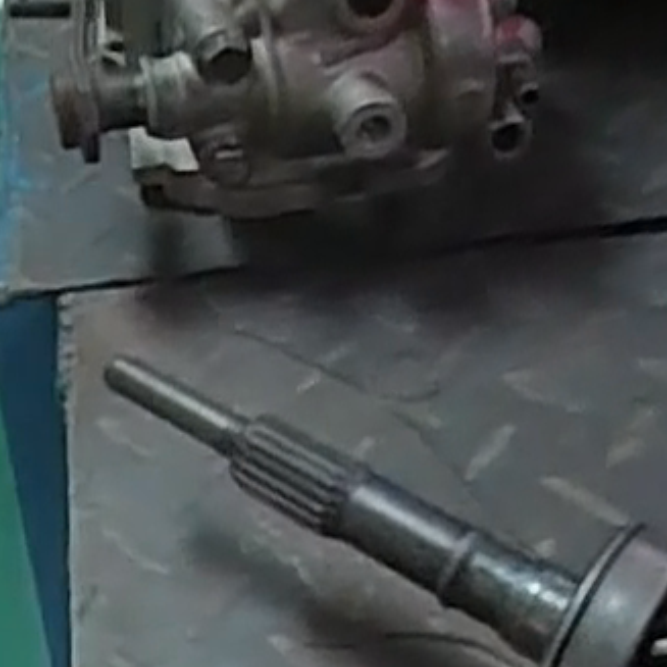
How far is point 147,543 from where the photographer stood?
1.212 feet

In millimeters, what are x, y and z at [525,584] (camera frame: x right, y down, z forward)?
(39, 51, 304)

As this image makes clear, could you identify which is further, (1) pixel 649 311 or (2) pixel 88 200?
(2) pixel 88 200

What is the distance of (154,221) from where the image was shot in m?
0.480

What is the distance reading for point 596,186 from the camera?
1.574ft

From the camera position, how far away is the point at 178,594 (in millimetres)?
358

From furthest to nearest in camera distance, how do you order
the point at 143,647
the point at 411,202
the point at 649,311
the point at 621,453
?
the point at 411,202 > the point at 649,311 > the point at 621,453 > the point at 143,647

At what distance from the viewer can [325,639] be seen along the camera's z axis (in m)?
0.347

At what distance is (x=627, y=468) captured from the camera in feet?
1.282

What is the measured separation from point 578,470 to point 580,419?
1.7cm

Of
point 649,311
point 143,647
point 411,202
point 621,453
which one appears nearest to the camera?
point 143,647

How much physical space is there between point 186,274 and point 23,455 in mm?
85

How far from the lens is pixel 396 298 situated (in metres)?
0.436

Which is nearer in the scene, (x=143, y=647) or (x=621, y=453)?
(x=143, y=647)

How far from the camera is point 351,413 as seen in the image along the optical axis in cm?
40.9

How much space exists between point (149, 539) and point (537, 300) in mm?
143

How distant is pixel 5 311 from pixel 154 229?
59 mm

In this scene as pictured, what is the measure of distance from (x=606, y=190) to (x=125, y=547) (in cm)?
20.7

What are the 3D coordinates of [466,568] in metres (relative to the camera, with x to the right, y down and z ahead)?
(0.027, 0.049, 0.309)

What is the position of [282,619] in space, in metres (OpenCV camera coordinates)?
(-0.012, 0.068, 0.351)

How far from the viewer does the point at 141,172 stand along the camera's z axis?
48.1cm

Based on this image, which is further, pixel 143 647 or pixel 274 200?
pixel 274 200

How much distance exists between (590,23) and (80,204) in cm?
22.0
